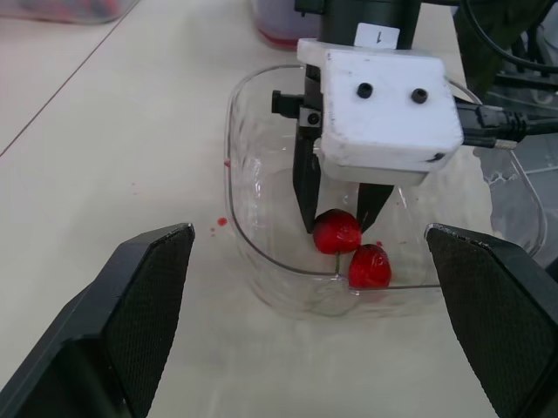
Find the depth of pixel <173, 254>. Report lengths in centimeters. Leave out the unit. 8.5
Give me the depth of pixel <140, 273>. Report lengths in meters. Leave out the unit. 0.067
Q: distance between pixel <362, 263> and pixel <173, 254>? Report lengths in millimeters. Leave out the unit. 142
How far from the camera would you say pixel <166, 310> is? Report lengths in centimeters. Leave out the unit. 7.8
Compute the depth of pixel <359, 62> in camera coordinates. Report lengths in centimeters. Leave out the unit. 12.0
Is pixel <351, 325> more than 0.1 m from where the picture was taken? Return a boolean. true
